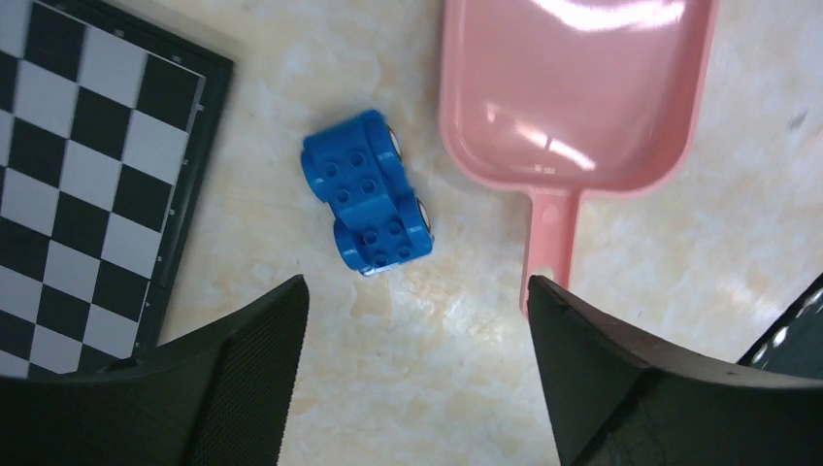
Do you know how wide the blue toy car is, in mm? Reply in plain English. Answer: Roughly 48 millimetres.
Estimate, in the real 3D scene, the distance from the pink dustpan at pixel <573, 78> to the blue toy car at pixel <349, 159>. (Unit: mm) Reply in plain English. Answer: Roughly 140 millimetres in a straight line.
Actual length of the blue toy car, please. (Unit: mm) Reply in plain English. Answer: I'd say 92 millimetres.
